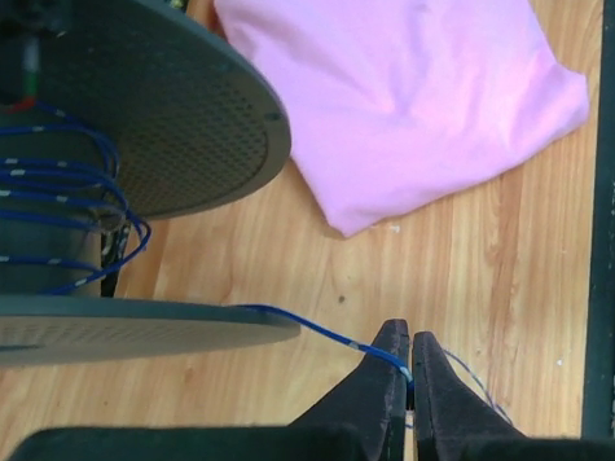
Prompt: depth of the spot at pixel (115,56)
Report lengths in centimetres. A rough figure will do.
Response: 14

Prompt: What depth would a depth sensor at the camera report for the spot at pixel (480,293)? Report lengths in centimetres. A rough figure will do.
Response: 38

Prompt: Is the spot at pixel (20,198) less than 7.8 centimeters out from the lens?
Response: No

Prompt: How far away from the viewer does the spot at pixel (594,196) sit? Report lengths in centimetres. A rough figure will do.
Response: 40

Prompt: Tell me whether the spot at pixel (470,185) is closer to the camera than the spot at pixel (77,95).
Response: No

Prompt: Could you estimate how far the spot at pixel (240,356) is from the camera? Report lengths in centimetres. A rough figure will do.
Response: 37

